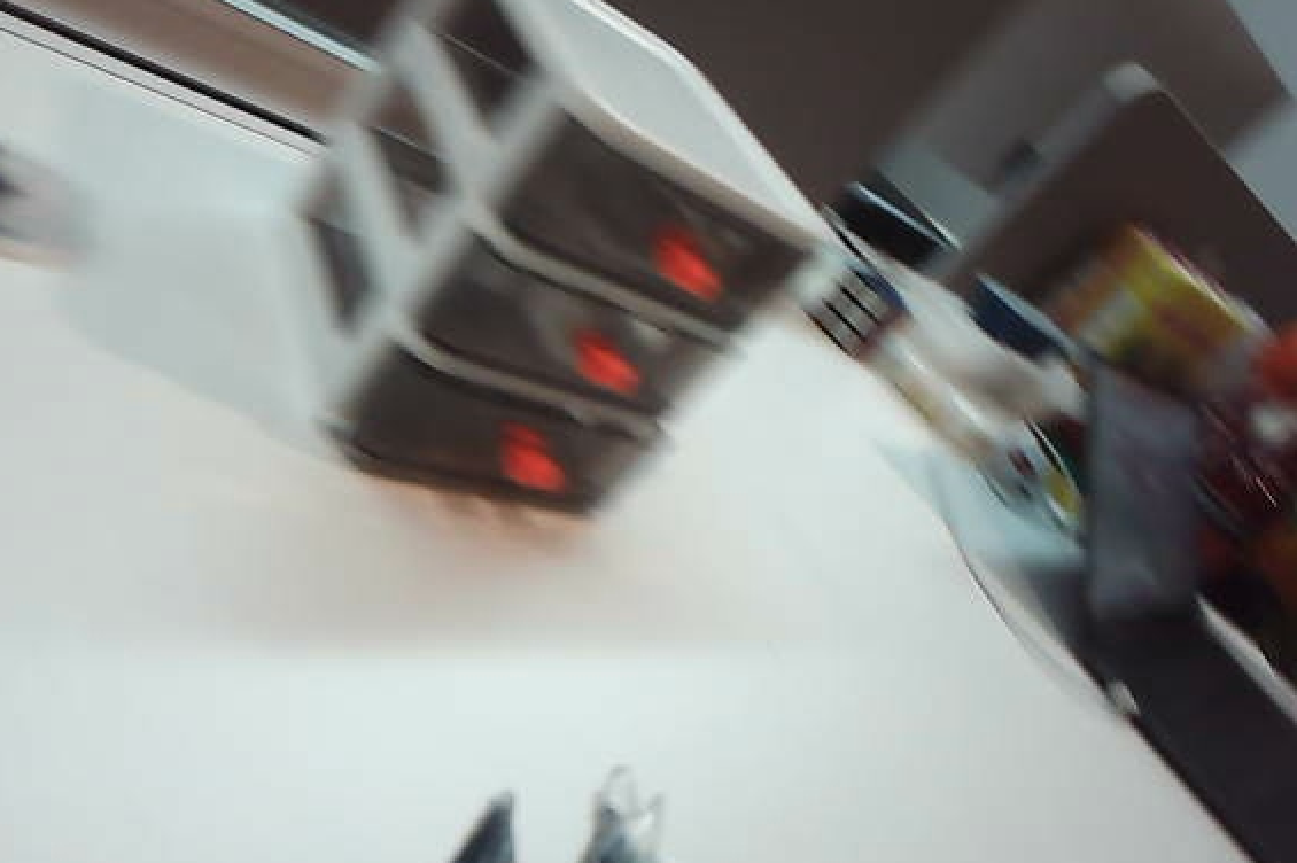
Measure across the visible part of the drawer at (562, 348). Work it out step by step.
Real span ≈ 3.8 cm
Opposite edges: (547, 382), (586, 296)
Span in the image = √((586 − 547)² + (382 − 296)²) = 94 px
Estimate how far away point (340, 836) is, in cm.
26.7
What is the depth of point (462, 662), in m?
0.34
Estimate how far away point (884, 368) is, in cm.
96.2
